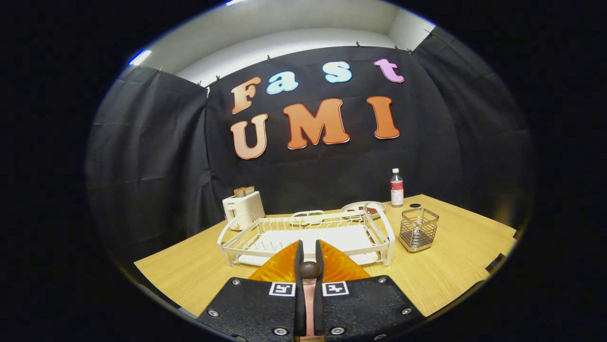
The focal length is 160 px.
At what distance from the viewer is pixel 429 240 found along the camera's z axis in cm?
24.4

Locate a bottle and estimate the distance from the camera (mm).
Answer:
[396, 188], 591 mm

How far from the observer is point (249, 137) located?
88.2 centimetres

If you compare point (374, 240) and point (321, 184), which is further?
point (321, 184)

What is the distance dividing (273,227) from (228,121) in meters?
0.838

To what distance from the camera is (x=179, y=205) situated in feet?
2.223

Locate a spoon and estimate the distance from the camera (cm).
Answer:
(309, 270), 8.4 cm

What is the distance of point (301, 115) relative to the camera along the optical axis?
2.673 ft

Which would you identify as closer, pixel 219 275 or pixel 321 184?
pixel 219 275

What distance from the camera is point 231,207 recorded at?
0.548m

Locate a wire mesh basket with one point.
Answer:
(418, 229)

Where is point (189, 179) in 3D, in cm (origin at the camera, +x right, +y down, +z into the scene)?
(-74.5, 1.8, 77.8)

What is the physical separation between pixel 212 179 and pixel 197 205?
0.787 feet

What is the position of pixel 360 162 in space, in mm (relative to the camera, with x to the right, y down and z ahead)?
(279, -89, 790)

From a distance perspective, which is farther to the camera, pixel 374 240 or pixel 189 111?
pixel 189 111

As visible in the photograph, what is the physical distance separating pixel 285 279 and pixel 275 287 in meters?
0.016

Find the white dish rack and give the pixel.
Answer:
(379, 227)

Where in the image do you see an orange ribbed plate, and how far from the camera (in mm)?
(342,269), 88 mm

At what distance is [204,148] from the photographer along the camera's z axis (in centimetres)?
89.4

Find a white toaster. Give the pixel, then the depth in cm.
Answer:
[243, 209], 56.5 cm

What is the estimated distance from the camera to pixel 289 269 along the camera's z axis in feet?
0.295

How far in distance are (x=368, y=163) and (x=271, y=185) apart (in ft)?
1.869

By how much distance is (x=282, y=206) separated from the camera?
0.891 meters
